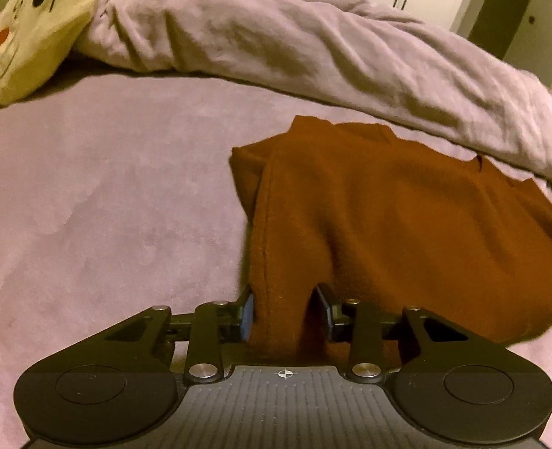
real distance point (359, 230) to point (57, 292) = 21.2 centimetres
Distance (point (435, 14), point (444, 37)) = 172.6 centimetres
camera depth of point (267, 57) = 31.9 centimetres
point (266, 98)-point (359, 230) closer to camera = point (359, 230)
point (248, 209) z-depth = 21.4 centimetres
